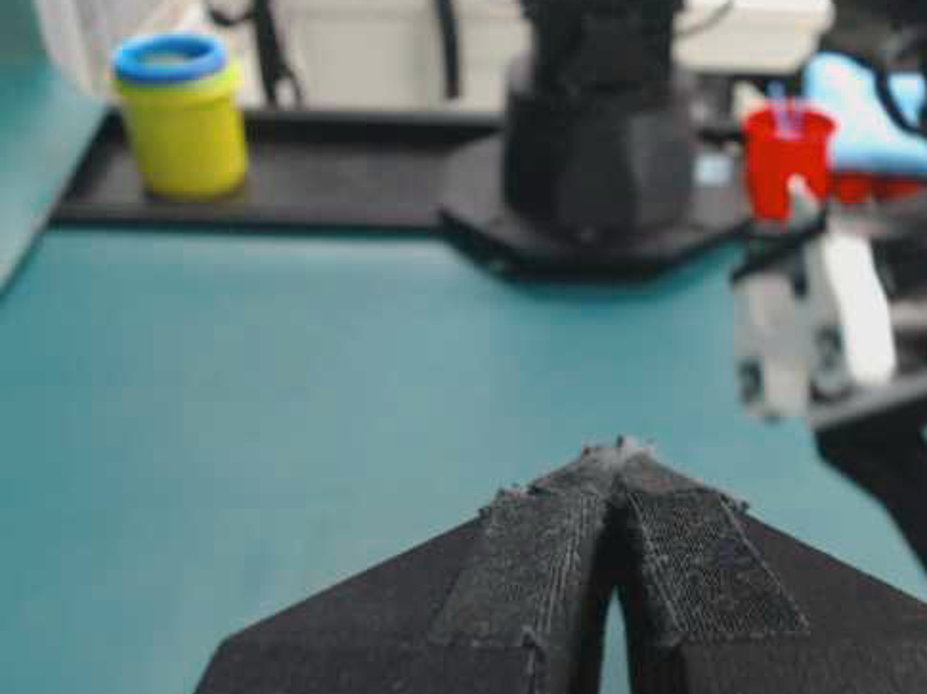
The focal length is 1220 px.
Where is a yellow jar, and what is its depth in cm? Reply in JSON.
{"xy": [176, 113], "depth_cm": 65.5}
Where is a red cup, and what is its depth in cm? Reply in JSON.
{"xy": [788, 157], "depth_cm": 72.1}
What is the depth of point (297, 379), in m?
0.558
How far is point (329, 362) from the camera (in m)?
0.572
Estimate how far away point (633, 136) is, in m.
0.636
